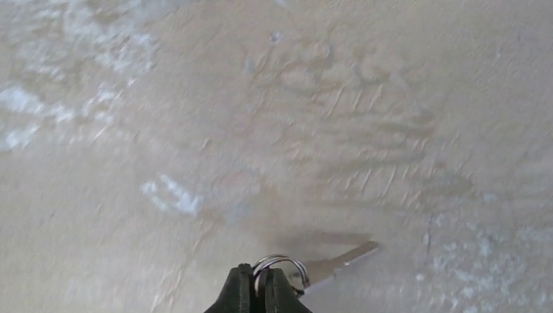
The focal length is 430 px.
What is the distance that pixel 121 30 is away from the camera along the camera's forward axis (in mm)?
160

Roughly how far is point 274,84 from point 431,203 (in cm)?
7.6

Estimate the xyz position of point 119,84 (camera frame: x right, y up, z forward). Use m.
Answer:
(-0.060, 0.027, 0.163)

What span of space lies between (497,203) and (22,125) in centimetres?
18.9

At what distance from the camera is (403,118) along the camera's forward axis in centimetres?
16.2

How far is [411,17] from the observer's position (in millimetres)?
158

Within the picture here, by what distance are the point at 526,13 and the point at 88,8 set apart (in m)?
0.16

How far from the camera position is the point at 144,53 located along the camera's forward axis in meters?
0.16

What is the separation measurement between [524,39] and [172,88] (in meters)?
0.13

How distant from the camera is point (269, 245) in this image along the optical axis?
17.0 centimetres

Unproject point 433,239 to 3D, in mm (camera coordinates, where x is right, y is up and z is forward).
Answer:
(62, -33, 168)

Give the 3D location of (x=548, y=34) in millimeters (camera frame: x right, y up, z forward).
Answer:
(97, 43, 157)

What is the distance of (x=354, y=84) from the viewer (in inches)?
6.34

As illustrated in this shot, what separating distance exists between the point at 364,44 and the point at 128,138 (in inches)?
3.78

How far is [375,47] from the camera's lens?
0.16m

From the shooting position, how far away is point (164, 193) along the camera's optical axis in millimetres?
168

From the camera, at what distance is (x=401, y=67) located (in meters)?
0.16

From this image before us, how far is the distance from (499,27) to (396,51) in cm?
3.7
